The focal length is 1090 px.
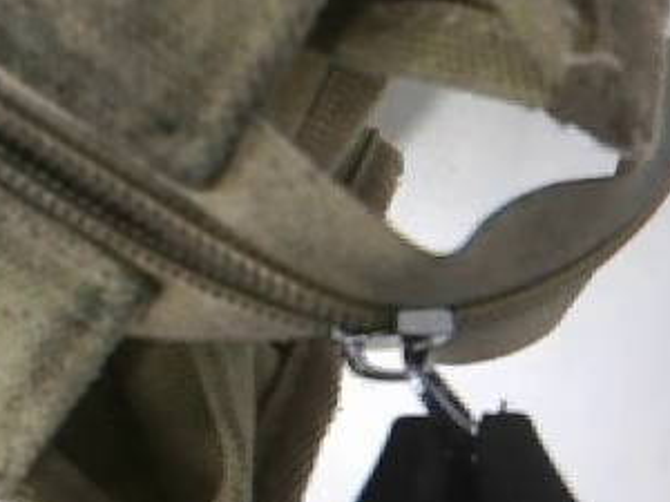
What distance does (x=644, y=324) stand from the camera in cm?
25.2

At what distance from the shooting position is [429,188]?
0.841 ft

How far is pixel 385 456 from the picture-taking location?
0.107 metres

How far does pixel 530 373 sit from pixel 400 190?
0.178 feet

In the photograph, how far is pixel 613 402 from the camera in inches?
10.18

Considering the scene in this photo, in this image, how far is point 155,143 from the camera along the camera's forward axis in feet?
0.309

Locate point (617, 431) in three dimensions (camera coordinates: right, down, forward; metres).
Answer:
(0.069, 0.044, 0.260)

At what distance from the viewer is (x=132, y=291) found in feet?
0.329

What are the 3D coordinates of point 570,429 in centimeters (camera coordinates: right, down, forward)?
(5.7, 4.4, 26.2)

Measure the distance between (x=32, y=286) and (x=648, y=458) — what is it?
0.195 meters

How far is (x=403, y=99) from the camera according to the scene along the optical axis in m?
0.253

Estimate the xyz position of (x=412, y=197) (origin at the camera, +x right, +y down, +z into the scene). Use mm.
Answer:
(18, -13, 258)

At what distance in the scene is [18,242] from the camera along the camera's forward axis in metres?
0.101

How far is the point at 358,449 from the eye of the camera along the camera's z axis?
27.7 centimetres
